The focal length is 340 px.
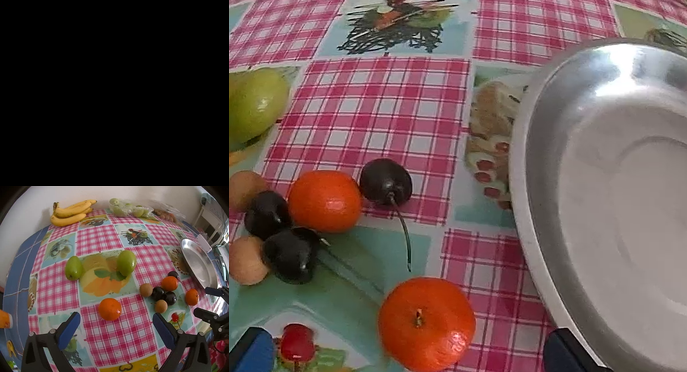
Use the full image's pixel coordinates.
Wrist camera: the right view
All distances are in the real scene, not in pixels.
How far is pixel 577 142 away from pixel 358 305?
6.08 inches

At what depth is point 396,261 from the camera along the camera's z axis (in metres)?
0.166

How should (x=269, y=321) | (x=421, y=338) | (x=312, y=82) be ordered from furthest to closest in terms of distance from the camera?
(x=312, y=82), (x=269, y=321), (x=421, y=338)

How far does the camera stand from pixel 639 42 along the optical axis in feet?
0.656

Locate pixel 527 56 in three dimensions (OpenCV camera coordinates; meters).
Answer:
(0.053, -0.096, 0.236)

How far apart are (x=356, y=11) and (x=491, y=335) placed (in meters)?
0.280

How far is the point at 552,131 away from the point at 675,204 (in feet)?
0.297

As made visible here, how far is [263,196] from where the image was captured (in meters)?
0.160

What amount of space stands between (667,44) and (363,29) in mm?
270

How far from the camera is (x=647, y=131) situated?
20.4cm

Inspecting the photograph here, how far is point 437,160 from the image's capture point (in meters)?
0.195

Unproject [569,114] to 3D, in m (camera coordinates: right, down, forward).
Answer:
(0.069, -0.044, 0.197)

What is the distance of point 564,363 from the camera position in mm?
89

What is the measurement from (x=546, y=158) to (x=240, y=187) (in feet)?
0.552

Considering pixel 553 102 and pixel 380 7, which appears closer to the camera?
pixel 553 102

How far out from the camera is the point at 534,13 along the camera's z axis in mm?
261

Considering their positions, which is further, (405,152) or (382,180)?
(405,152)

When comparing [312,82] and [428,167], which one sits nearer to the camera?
[428,167]

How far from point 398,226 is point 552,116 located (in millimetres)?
106

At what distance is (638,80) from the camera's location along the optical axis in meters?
0.211

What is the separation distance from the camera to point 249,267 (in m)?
0.144

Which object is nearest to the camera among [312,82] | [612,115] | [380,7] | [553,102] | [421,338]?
[421,338]

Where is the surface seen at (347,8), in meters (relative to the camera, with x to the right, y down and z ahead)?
(-0.095, -0.170, 0.276)
